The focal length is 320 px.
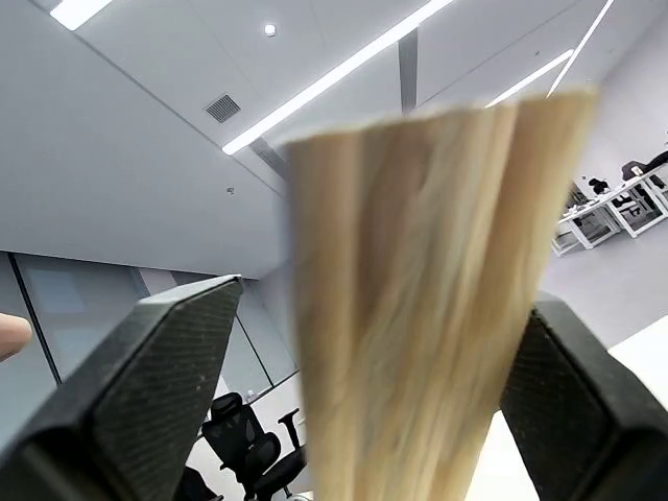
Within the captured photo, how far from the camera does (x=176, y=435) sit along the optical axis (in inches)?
2.63

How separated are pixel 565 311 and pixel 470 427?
0.034 m

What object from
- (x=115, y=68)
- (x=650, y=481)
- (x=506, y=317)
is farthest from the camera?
(x=115, y=68)

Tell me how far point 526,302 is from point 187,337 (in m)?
0.074

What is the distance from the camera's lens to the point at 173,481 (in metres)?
0.066

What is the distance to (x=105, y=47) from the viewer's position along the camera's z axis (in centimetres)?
134.0

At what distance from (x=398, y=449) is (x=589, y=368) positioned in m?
0.045

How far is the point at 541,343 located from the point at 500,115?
4.5 cm

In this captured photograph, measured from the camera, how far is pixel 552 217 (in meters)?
0.063

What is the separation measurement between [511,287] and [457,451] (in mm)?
43

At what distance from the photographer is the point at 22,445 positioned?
43mm

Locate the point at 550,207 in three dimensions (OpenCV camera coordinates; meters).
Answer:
(0.040, -0.012, 0.063)

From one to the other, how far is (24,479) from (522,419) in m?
0.091

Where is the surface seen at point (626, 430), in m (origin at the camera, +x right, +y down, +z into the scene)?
(0.040, 0.024, 0.045)

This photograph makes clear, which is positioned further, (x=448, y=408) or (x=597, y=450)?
(x=448, y=408)

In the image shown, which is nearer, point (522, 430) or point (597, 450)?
point (597, 450)

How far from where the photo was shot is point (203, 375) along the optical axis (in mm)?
76

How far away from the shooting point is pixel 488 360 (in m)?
0.069

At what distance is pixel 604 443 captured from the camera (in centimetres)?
4.7

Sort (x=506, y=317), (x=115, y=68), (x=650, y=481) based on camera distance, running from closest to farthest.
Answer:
(x=650, y=481) < (x=506, y=317) < (x=115, y=68)

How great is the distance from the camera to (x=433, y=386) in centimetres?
7.0

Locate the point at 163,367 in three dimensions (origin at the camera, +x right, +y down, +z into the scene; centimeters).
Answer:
(-3.6, 2.0, 6.2)
